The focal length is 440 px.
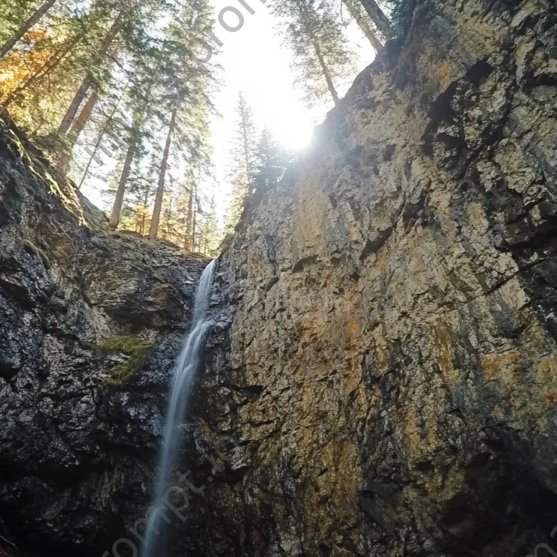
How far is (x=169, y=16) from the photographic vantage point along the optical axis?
771 inches

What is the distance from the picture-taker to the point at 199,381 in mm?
11552

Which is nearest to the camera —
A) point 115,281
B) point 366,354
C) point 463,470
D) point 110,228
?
point 463,470

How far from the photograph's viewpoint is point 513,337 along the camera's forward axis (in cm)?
725

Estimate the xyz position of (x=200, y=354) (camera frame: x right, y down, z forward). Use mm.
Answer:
(-2155, 2037, 11969)

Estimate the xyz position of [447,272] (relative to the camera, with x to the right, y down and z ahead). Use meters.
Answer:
(3.04, -0.14, 8.30)

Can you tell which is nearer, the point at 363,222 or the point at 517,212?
the point at 517,212

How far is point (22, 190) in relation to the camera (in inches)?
454

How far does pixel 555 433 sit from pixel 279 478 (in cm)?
532

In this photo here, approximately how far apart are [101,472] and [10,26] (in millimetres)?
16452

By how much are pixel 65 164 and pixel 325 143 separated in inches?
379

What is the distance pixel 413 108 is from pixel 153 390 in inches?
373

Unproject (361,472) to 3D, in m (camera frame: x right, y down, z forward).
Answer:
(1.49, 3.56, 8.61)

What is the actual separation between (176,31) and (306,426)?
63.6ft

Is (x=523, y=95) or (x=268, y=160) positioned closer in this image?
(x=523, y=95)

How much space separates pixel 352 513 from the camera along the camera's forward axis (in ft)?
27.9

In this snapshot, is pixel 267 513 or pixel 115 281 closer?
pixel 267 513

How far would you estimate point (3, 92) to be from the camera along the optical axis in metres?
16.4

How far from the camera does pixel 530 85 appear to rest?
25.5ft

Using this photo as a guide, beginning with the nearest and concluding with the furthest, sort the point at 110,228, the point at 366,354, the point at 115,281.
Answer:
the point at 366,354 → the point at 115,281 → the point at 110,228

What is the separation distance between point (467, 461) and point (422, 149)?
19.7ft

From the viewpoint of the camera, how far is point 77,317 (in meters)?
12.1

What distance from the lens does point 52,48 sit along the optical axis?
1640cm
